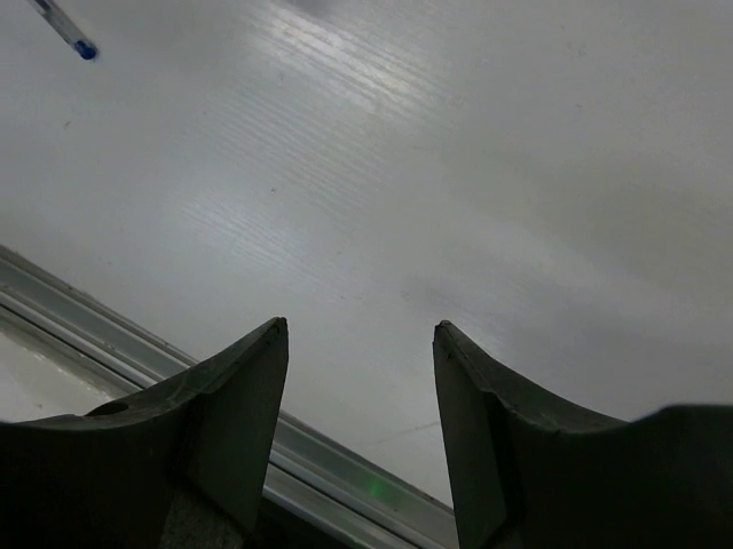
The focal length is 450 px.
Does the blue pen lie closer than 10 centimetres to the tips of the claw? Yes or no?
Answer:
no
